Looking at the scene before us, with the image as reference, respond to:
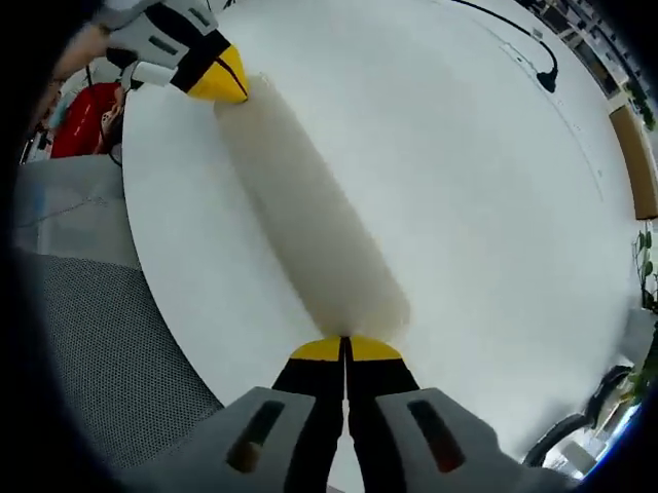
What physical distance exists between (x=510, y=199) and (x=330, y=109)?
17.8cm

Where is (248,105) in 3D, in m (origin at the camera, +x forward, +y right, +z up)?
(0.169, -0.090, 0.133)

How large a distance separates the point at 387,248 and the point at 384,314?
0.050 m

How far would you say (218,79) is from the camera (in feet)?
0.330

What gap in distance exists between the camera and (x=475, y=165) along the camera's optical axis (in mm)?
152

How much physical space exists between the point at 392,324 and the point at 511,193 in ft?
0.511

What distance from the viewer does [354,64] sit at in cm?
16.4

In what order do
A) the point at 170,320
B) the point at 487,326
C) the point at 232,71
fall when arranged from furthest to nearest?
1. the point at 170,320
2. the point at 487,326
3. the point at 232,71

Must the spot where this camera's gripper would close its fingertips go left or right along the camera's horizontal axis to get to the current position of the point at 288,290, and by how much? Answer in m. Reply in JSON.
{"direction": "left", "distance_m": 0.050}

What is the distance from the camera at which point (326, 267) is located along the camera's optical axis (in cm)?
15.7

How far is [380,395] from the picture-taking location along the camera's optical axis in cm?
6.2

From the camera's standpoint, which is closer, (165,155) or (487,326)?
(487,326)

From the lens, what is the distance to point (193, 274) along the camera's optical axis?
0.547 feet

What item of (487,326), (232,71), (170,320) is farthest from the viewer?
(170,320)

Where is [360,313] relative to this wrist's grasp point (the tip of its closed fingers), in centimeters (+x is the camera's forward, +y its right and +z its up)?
(2.6, 0.4, 0.1)

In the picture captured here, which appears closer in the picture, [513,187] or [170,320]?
[513,187]

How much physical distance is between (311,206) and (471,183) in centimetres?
13.1

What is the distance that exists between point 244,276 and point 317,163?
0.107 m

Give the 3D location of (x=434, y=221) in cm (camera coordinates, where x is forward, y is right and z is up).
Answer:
(15.3, 7.1, 1.4)

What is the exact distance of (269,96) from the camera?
168 millimetres

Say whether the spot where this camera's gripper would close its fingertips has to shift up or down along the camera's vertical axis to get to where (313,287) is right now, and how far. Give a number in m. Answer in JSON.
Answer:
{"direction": "up", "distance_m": 0.021}

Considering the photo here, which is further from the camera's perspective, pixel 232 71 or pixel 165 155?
pixel 165 155

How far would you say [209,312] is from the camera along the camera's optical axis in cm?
16.4

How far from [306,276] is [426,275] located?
0.088 metres

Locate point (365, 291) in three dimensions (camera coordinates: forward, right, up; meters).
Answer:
(0.154, 0.018, -0.037)

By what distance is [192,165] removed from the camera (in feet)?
0.563

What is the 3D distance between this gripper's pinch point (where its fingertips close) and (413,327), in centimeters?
5.2
